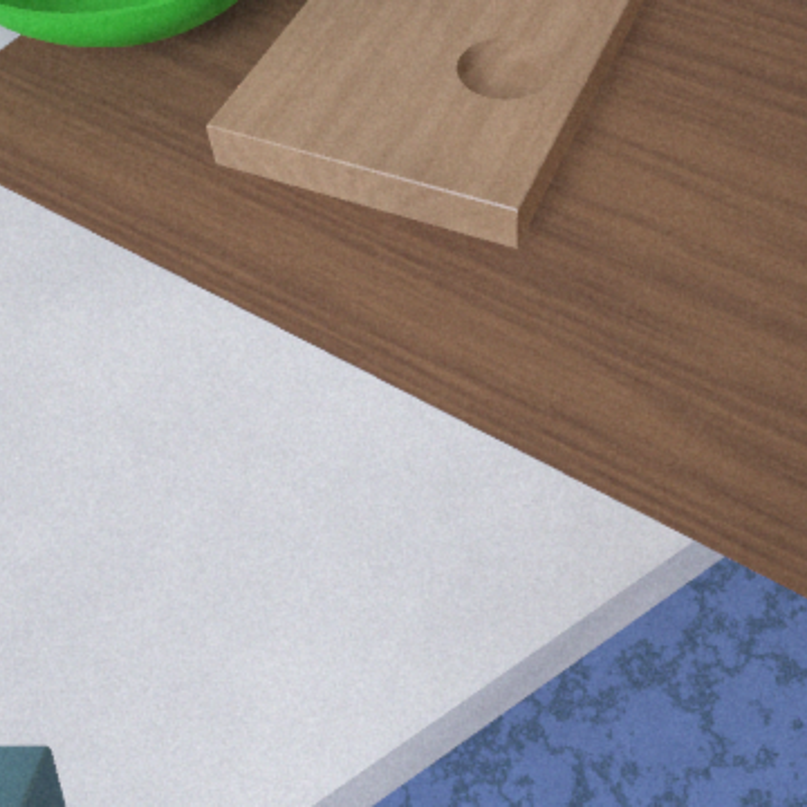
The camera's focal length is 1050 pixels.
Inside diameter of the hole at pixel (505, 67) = 29 millimetres
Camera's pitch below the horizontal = 55 deg
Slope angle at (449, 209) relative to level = 90 deg
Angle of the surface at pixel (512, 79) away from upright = 90 deg
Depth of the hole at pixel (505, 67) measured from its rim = 8 millimetres
